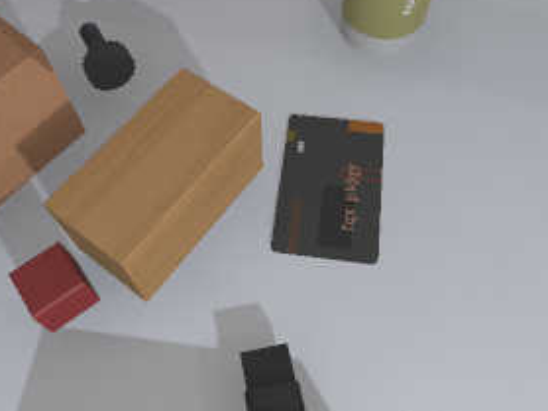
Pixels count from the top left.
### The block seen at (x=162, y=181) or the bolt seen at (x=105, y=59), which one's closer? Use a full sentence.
Looking at the bolt seen at (x=105, y=59) and the block seen at (x=162, y=181), the camera sits closer to the block.

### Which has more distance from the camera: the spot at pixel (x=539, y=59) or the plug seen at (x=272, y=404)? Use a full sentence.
From the camera's viewpoint, the farther of the plug seen at (x=272, y=404) and the spot at pixel (x=539, y=59) is the spot at pixel (x=539, y=59).

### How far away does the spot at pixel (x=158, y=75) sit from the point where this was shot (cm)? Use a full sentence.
The distance between the lens and the spot at pixel (x=158, y=75) is 33.4 cm.

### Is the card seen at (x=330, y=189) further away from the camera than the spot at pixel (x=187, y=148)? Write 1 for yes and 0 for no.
1

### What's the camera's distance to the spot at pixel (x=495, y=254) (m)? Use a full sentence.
The camera sees the spot at pixel (x=495, y=254) at a depth of 0.281 m.

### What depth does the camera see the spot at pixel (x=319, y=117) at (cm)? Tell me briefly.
The depth of the spot at pixel (x=319, y=117) is 31.8 cm.

